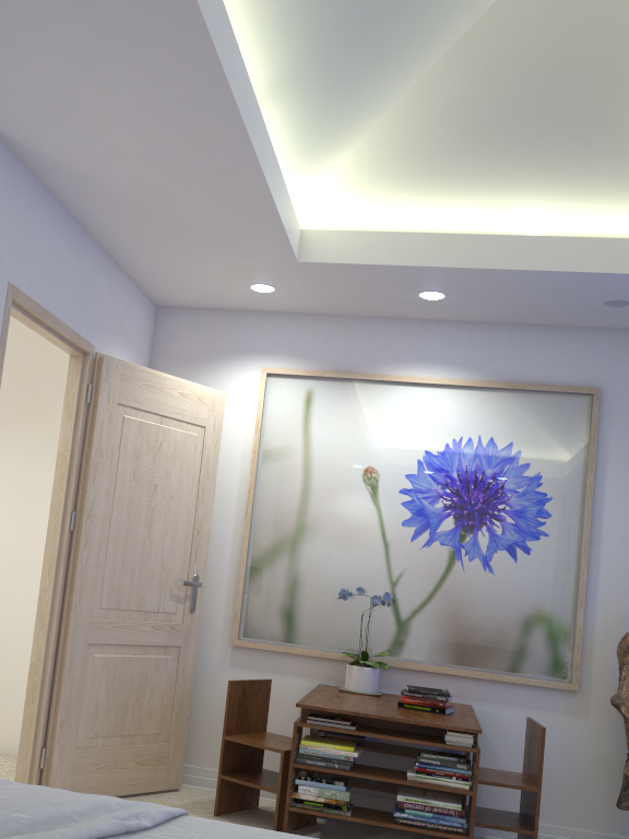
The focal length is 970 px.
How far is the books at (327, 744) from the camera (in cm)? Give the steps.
Edges: (301, 740), (360, 749)
Actual span ≈ 24.9 cm
Span in pixels = √((360 - 301)² + (749 - 740)²) = 60 px
Distance = focal length × actual span / span in pixels = 970 × 24.9 / 60 = 402.6 cm
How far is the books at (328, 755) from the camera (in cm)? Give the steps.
Edges: (298, 751), (355, 759)
Actual span ≈ 23.9 cm
Span in pixels = √((355 - 298)² + (759 - 751)²) = 58 px
Distance = focal length × actual span / span in pixels = 970 × 23.9 / 58 = 399.7 cm
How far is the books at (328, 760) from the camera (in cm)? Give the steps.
Edges: (296, 757), (353, 765)
Actual span ≈ 23.9 cm
Span in pixels = √((353 - 296)² + (765 - 757)²) = 58 px
Distance = focal length × actual span / span in pixels = 970 × 23.9 / 58 = 399.7 cm
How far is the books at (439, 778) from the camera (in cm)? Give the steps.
Edges: (407, 773), (471, 784)
Actual span ≈ 26.4 cm
Span in pixels = √((471 - 407)² + (784 - 773)²) = 65 px
Distance = focal length × actual span / span in pixels = 970 × 26.4 / 65 = 394.0 cm
